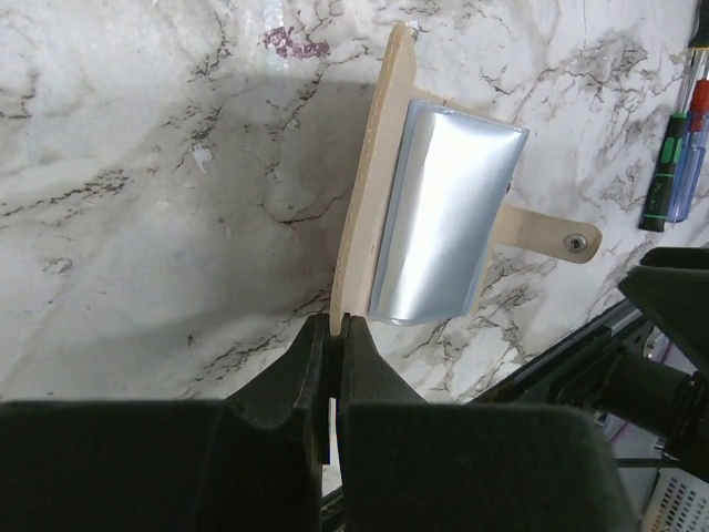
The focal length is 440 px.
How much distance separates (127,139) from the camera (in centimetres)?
12.4

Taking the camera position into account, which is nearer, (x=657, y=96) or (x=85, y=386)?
(x=85, y=386)

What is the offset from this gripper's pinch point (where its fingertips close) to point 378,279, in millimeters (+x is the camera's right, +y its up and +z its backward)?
(15, 15, -37)

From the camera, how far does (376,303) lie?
18.9 centimetres

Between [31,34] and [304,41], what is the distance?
0.078 metres

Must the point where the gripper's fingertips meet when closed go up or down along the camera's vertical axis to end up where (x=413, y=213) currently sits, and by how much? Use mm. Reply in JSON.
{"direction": "up", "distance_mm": 43}

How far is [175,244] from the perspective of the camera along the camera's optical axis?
0.141m

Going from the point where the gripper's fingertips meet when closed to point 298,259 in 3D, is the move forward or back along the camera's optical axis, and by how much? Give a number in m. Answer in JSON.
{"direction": "forward", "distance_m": 0.023}

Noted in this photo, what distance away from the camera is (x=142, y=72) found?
12.2cm

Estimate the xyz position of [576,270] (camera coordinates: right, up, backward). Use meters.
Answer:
(0.167, 0.000, -0.331)

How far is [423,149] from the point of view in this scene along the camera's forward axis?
0.565 ft

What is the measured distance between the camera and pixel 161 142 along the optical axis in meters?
0.130

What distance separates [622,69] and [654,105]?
71mm

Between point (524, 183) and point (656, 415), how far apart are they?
0.847 ft

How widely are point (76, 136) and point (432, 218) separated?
0.129m

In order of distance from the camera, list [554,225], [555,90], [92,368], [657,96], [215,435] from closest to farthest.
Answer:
[215,435] → [92,368] → [554,225] → [555,90] → [657,96]

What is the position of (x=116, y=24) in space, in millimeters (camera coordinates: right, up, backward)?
(-65, 66, -115)

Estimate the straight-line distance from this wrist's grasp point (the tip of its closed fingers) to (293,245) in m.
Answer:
0.040

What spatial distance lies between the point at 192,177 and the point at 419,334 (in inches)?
5.63

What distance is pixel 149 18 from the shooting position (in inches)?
4.70

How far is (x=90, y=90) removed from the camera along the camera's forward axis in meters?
0.116

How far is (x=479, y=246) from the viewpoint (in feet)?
0.682

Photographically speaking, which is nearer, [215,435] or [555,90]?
[215,435]

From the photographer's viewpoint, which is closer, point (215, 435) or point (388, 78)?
point (215, 435)

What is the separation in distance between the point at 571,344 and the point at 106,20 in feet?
1.236

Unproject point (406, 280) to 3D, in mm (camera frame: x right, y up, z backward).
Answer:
(21, -4, -190)

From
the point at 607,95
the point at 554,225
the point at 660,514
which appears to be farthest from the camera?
the point at 660,514
